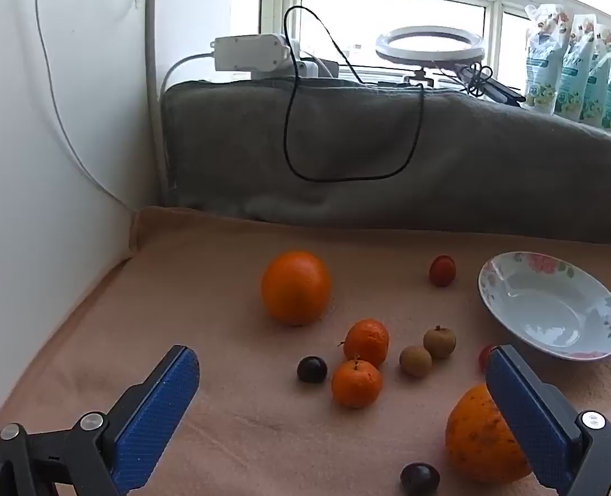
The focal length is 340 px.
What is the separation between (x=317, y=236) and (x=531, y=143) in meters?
0.303

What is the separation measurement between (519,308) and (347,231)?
0.762ft

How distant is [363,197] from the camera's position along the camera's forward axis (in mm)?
409

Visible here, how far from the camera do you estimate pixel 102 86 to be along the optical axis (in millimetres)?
314

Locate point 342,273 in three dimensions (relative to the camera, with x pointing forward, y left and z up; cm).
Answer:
(38.1, -4.2, -2.8)

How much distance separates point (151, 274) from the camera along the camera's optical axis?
0.377 m

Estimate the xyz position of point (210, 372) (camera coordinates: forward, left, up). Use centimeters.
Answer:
(26.4, 8.0, -10.2)

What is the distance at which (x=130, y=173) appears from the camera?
403mm

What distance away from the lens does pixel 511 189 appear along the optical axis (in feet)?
1.226

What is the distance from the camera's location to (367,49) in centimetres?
101.4

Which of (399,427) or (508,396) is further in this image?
(399,427)

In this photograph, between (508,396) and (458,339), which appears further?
(458,339)

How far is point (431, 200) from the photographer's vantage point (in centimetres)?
39.0

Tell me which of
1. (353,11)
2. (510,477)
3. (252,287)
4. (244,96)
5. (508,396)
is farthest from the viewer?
(353,11)

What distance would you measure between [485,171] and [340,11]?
36.81 inches

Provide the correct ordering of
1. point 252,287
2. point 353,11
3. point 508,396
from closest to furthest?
1. point 508,396
2. point 252,287
3. point 353,11

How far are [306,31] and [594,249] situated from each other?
3.540 feet

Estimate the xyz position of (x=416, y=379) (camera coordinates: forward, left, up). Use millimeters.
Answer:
(252, -88, -107)

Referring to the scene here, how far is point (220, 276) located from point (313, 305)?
0.131 m

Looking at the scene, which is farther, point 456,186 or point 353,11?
point 353,11

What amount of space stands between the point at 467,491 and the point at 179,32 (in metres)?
0.631

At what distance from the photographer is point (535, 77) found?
0.458m

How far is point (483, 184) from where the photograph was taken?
1.226 feet
